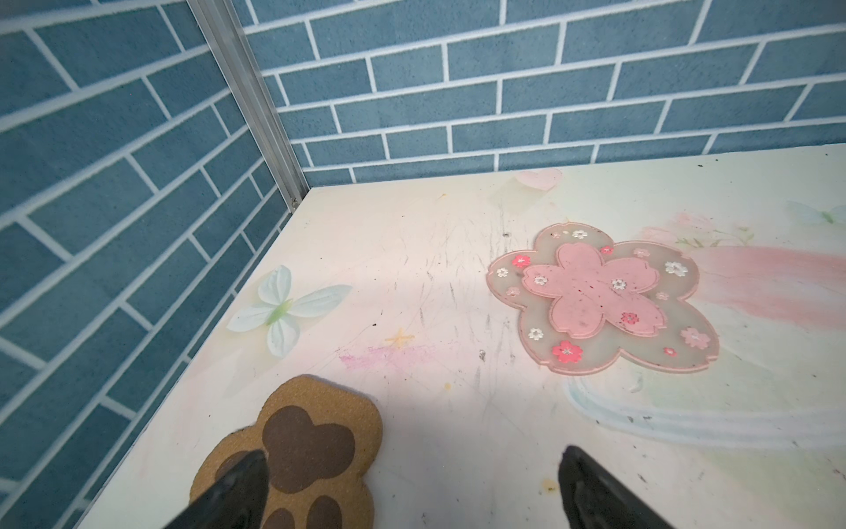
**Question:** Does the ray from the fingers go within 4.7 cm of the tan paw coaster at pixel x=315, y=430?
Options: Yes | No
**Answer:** No

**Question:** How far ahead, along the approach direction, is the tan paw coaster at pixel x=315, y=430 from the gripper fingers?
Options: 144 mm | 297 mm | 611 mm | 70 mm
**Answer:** 70 mm

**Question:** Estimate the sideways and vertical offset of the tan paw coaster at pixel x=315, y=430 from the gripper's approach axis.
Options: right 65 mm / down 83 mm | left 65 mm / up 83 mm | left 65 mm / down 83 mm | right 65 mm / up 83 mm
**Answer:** left 65 mm / down 83 mm

